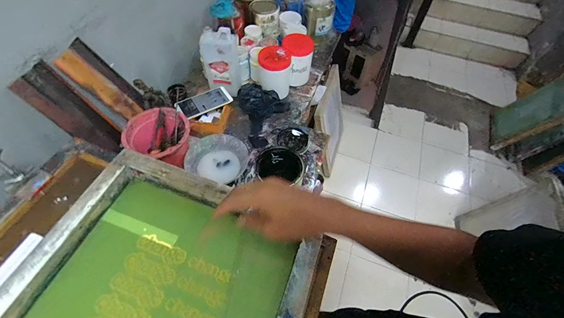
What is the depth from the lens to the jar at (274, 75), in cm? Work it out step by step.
Edges: (280, 46), (280, 99)
True span across the line of sight ≈ 17.1 cm
Span in the image = 99 - 46 = 53 px
Focal length ≈ 270 px
Depth = focal length * true span / span in the image = 270 * 17.1 / 53 = 87.1 cm
